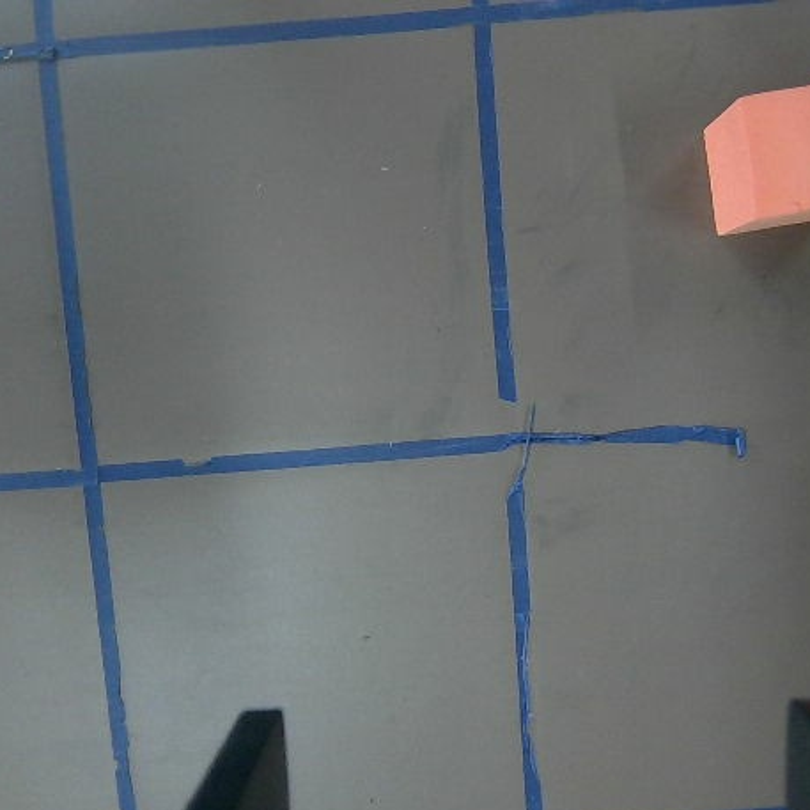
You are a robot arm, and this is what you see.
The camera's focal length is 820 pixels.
tip-to-orange block offset (mm): 143 right, then 169 up, then 267 forward
